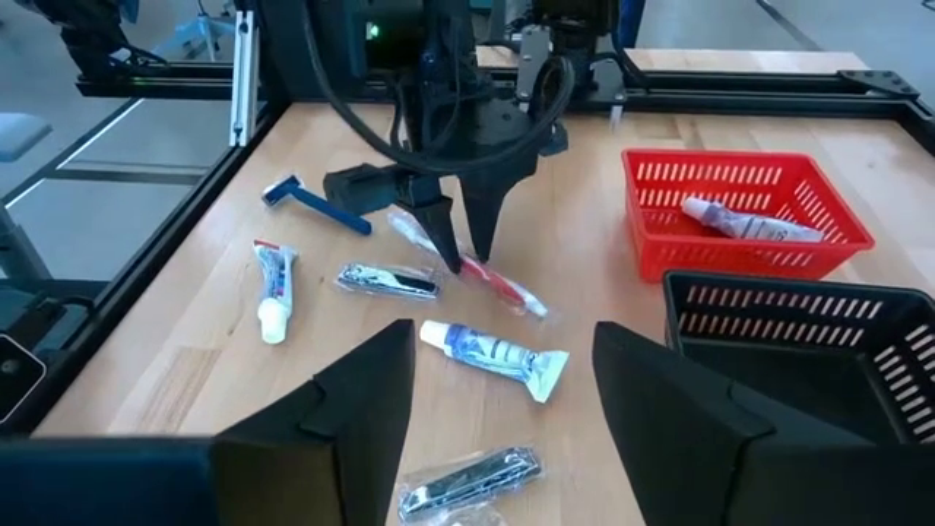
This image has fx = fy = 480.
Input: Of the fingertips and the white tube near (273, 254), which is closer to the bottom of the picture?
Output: the fingertips
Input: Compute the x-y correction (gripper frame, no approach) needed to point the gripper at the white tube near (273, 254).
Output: left by 0.16 meters; down by 0.07 meters
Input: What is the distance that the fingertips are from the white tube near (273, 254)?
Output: 0.31 meters
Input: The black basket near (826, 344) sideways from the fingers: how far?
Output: right by 0.23 meters
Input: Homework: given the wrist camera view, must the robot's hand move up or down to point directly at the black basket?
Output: down
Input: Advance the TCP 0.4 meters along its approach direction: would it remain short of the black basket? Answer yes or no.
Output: no
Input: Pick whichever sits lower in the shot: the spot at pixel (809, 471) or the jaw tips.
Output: the spot at pixel (809, 471)
